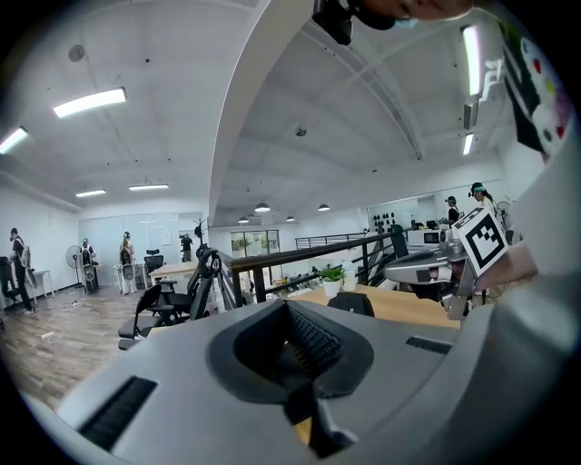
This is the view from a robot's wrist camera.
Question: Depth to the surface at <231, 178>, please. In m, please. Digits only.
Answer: 4.765

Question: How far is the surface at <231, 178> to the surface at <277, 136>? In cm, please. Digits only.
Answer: 253.8

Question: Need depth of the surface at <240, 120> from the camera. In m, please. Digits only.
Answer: 0.984

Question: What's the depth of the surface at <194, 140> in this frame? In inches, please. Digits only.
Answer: 101.8

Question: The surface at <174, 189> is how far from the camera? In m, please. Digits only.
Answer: 3.925

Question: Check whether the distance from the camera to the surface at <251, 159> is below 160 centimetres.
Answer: Nope.

